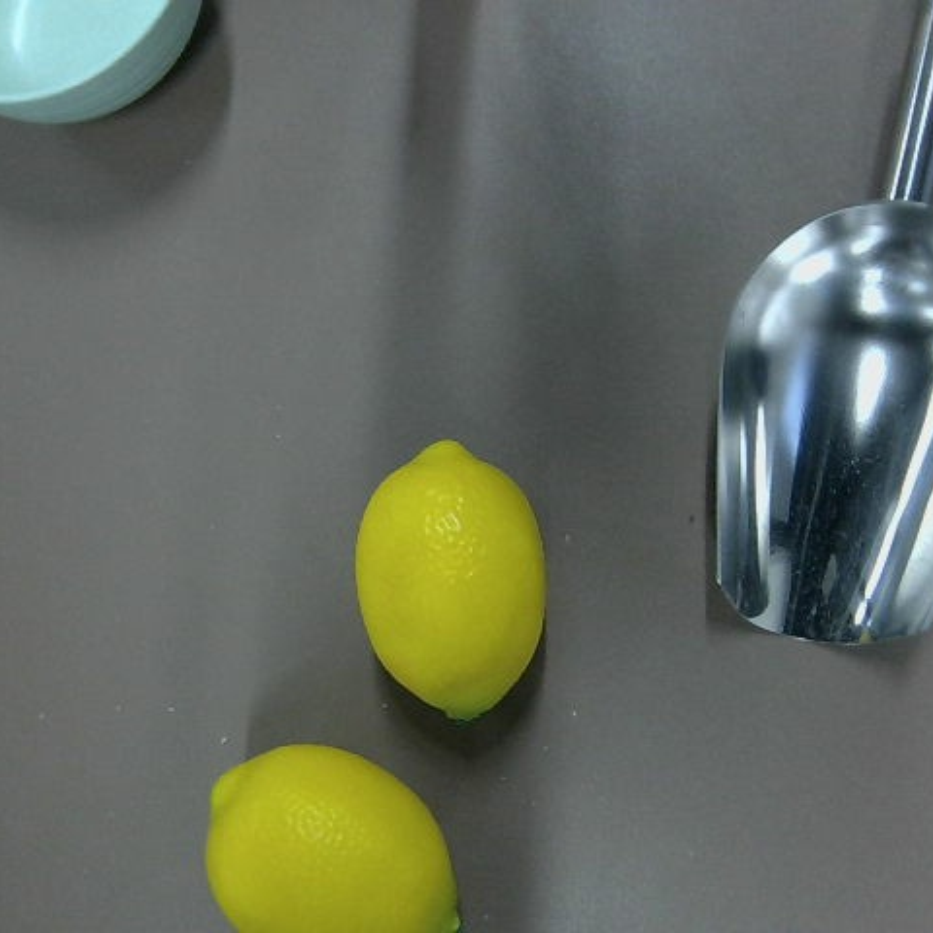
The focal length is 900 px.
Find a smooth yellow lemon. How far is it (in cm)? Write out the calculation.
Position in the image: (319, 846)
Edge pixels: (208, 838), (442, 838)
Apparent size = 442 − 208 = 234 px
Physical size ≈ 7.6 cm
Depth = focal length × physical size / apparent size = 900 × 7.6 / 234 = 29.2 cm
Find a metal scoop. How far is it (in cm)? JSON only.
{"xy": [881, 350], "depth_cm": 30.1}
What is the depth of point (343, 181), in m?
0.371
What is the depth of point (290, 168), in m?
0.375
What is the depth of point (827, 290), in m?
0.302
